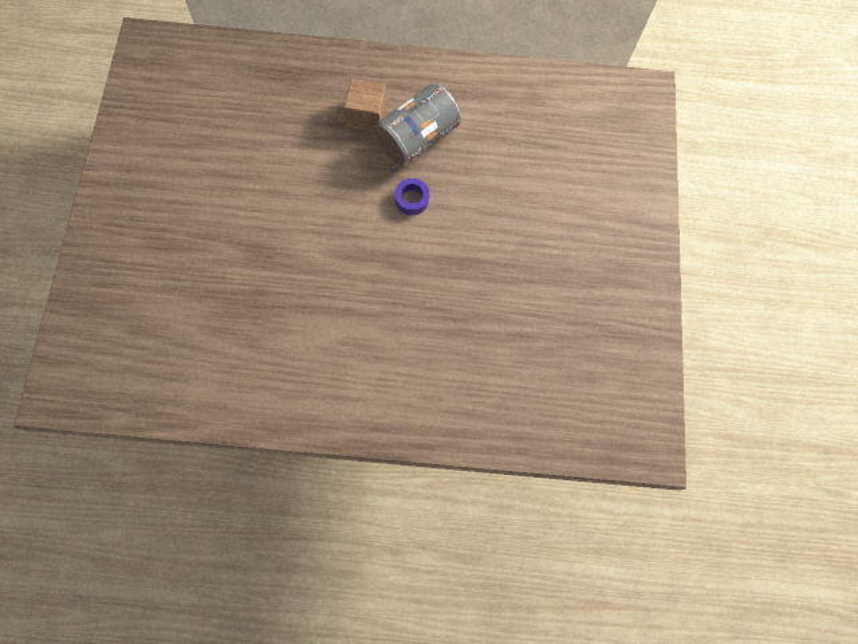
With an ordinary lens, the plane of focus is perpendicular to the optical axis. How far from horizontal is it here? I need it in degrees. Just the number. 18
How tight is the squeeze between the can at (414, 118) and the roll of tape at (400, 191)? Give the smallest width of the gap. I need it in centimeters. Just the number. 2.0
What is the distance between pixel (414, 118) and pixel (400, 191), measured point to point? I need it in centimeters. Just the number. 10.3
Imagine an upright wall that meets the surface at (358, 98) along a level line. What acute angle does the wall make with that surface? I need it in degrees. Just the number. 90
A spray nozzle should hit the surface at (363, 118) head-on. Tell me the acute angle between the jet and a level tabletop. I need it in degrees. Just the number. 1
